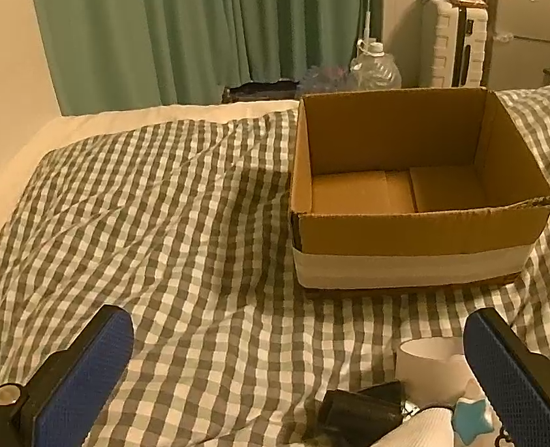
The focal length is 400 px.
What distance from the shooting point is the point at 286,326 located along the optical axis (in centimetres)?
33.3

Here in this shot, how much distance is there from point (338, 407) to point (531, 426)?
180 mm

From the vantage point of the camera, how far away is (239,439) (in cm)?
23.5

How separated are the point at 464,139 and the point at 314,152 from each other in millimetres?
174

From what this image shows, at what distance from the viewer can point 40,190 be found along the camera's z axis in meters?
0.487

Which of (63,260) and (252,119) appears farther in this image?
(252,119)

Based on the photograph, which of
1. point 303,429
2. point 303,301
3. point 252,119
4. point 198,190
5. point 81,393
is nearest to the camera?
point 81,393

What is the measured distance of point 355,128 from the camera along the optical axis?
1.394 ft

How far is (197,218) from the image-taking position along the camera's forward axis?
42.7 centimetres

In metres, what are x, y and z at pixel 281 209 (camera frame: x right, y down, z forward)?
(0.007, -0.015, 0.435)

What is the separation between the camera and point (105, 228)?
41.9 centimetres

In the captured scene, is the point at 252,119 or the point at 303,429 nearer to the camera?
the point at 303,429

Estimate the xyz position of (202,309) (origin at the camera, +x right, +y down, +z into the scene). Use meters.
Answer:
(-0.063, 0.075, 0.338)

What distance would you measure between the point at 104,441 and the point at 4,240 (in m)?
0.311

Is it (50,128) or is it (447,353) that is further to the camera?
(50,128)

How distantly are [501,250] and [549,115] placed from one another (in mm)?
309

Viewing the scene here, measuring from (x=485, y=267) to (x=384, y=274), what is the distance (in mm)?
86

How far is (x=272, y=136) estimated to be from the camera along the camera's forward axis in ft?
1.732

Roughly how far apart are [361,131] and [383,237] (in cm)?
17.9

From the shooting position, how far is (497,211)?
0.839ft

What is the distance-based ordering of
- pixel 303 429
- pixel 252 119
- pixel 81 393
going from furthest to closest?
pixel 252 119 > pixel 303 429 > pixel 81 393

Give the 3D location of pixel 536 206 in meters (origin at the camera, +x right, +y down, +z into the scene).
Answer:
(0.196, -0.009, 0.255)

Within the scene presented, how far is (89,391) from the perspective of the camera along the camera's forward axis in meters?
0.078
